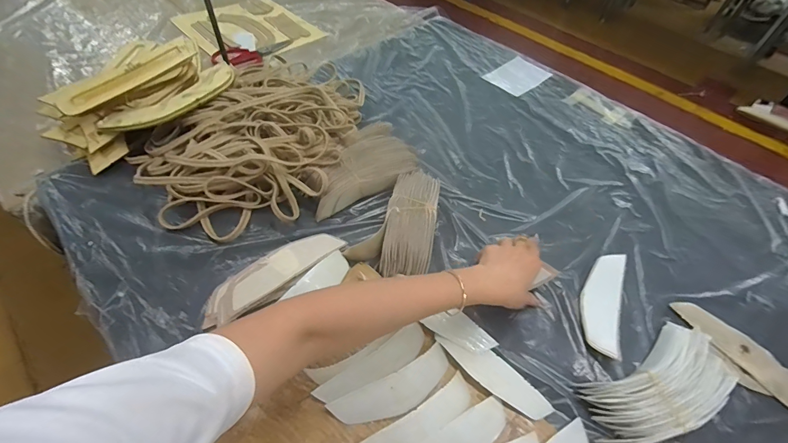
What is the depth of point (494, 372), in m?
0.448
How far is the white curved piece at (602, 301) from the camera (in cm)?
52.2
